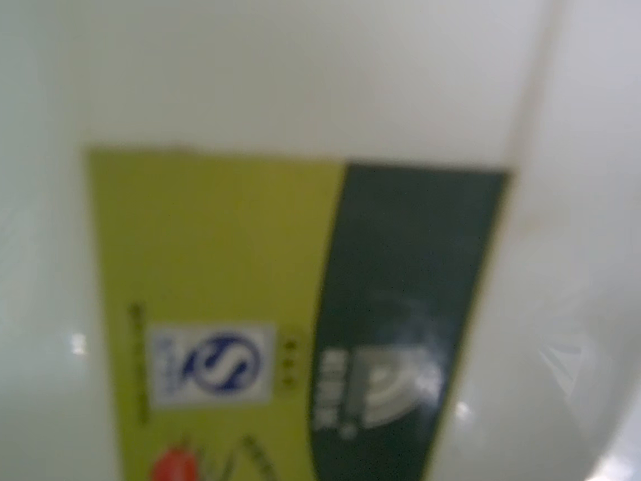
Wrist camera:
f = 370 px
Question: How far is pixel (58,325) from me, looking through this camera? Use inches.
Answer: Estimated at 1.3 inches.

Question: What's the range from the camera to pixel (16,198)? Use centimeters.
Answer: Close to 2.9 centimeters.

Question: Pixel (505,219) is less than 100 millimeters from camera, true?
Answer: yep

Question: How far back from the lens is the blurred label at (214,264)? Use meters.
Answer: It's 0.034 meters away.

